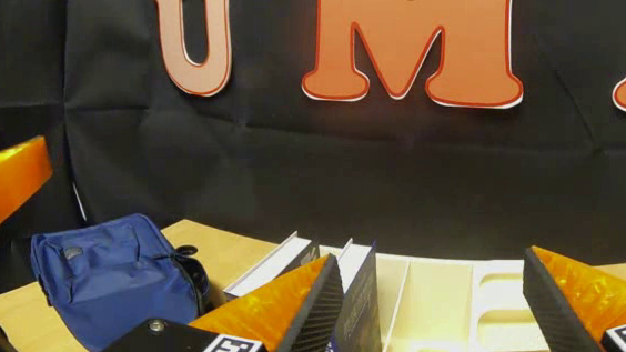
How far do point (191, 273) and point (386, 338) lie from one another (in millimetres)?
326

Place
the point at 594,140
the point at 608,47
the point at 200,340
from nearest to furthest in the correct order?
the point at 200,340
the point at 608,47
the point at 594,140

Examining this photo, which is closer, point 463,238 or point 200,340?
point 200,340

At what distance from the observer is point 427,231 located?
25.46 inches

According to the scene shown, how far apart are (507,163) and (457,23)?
0.265 metres

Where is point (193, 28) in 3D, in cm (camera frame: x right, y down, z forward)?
(-27.0, -32.5, 66.4)

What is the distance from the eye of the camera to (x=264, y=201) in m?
0.784

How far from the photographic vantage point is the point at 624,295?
8.0 cm

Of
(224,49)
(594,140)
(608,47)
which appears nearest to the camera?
(608,47)

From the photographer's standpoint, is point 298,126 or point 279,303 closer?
point 279,303

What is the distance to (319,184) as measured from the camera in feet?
2.286

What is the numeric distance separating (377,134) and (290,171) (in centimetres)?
21.3

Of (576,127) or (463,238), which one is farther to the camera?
(463,238)

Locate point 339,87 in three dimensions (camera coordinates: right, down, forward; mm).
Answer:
(40, -162, 560)

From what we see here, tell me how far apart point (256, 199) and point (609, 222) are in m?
0.715

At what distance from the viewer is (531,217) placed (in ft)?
1.776

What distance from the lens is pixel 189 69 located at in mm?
716

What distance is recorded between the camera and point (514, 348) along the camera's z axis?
0.930 ft

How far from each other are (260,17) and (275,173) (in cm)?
34.4

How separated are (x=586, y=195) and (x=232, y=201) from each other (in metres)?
0.729

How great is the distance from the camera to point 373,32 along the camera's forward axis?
48.7cm

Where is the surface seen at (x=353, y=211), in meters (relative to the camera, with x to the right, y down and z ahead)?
(0.076, 0.079, 0.696)

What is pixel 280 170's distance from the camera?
2.369ft
